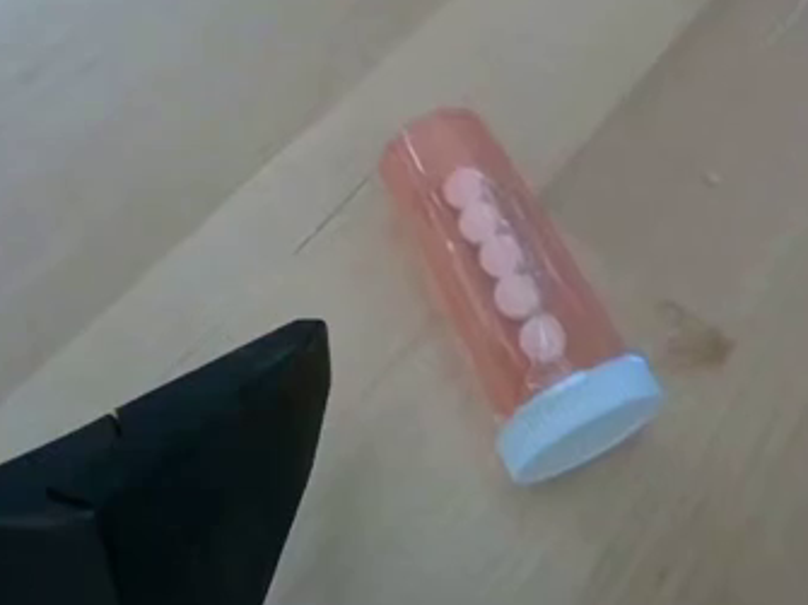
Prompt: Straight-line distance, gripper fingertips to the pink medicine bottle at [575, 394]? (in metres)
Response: Around 0.015 m.

